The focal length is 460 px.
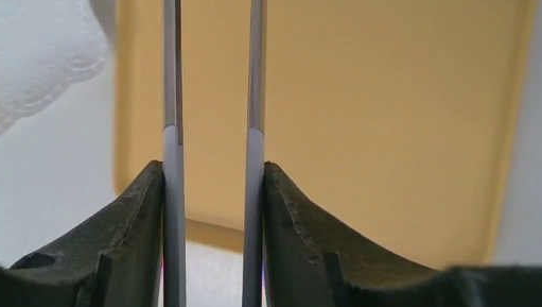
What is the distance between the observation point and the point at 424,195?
9.87 inches

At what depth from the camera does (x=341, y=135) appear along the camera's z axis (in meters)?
0.256

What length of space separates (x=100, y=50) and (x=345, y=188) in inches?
6.67

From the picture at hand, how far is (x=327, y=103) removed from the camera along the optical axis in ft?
0.833

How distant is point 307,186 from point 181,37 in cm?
11.5

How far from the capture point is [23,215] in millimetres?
337

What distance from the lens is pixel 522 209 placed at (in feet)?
0.790

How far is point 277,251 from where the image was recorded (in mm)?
106

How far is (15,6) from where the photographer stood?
30.1 centimetres

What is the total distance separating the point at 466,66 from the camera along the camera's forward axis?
23.1 centimetres

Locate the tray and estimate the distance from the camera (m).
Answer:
(383, 21), 0.237 m

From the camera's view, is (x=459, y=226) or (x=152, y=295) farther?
(x=459, y=226)

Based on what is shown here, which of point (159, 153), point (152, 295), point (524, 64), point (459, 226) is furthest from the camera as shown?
point (159, 153)

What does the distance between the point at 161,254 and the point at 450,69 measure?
0.580 feet

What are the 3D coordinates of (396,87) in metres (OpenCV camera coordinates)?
(0.064, -0.034, 0.242)

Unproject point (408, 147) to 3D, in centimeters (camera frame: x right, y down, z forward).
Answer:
(7.1, -0.4, 24.7)

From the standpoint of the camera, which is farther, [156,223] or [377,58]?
[377,58]

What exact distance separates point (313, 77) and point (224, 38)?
0.057 metres
